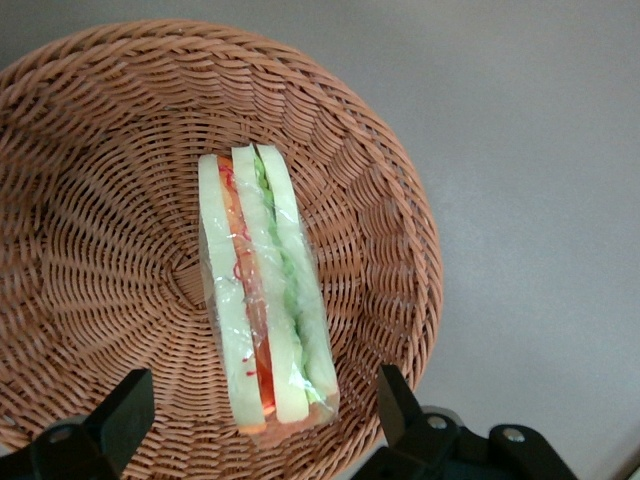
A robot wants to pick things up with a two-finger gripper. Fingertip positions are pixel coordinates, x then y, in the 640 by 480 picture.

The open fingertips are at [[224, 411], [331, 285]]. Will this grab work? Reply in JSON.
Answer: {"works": true}

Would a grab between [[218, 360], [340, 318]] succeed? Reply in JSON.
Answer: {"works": true}

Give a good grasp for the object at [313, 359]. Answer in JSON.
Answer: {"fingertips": [[179, 331], [372, 313]]}

